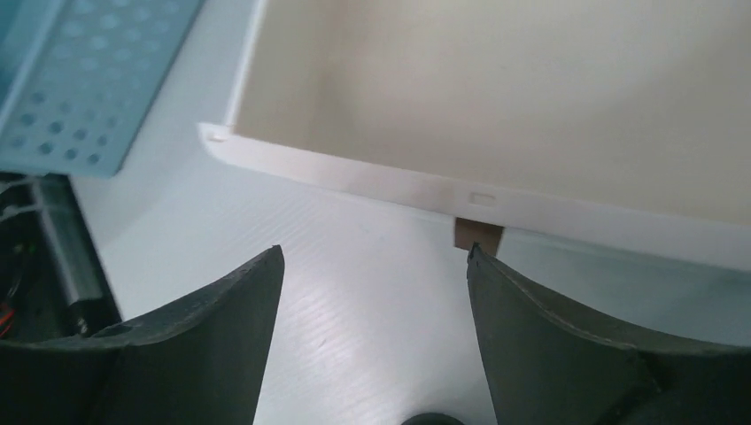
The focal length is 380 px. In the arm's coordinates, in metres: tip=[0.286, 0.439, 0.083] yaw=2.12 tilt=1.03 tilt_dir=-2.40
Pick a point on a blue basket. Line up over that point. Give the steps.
Blue basket: pixel (97, 81)
Where the gripper would land: (414, 255)
Gap right in the picture ≈ -0.201 m
Gap up in the picture ≈ 0.115 m
Picture right, in the arm's axes = (cos(yaw), sin(yaw)) = (cos(2.12), sin(2.12)) = (-0.522, 0.853)
Picture up, in the arm's axes = (-sin(yaw), cos(yaw)) = (-0.853, -0.522)
Move = gap right · picture right + gap up · picture up = -0.201 · (-0.522, 0.853) + 0.115 · (-0.853, -0.522) = (0.007, -0.231) m
Goal = tip + move = (0.286, 0.439) + (0.007, -0.231) = (0.293, 0.208) m
Distance to move = √(0.007² + (-0.231)²) = 0.231 m
Lined up already (within 0.02 m)? 0.231 ≥ 0.02, so no
